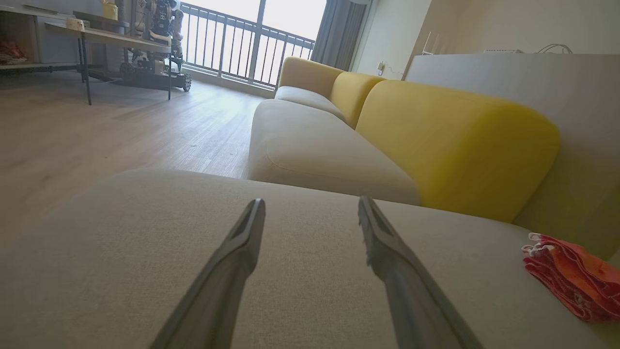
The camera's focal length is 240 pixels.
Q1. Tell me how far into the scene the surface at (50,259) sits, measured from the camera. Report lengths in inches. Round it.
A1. 9

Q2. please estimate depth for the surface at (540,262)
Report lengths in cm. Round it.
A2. 40

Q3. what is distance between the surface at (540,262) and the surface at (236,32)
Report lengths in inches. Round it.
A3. 142

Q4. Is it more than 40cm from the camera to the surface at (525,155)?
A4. yep

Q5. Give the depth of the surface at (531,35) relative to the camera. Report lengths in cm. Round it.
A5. 110

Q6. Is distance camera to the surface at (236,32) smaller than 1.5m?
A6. nope

